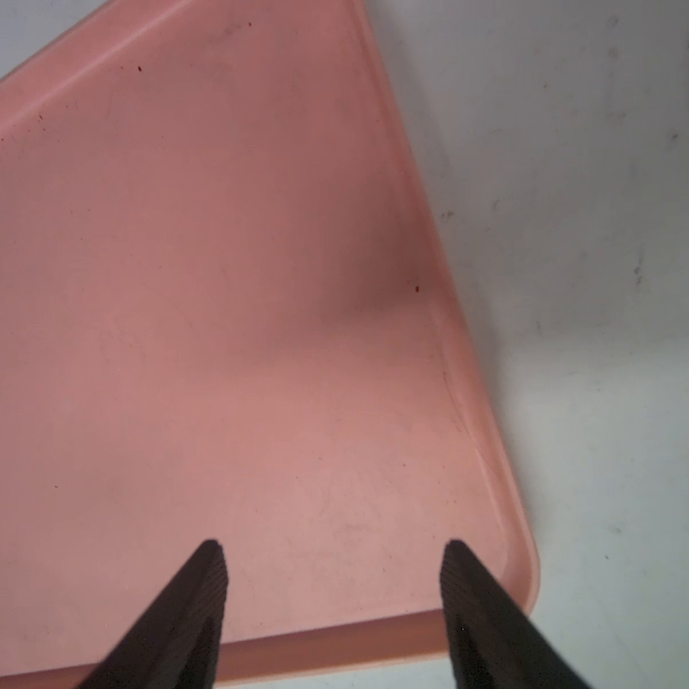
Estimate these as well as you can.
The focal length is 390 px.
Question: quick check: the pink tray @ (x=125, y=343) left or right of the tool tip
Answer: left

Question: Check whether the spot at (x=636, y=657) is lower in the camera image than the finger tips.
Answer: yes

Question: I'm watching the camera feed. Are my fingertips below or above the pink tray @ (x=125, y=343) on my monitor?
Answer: below

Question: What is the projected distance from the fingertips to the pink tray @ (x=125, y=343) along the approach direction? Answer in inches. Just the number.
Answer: 3.9

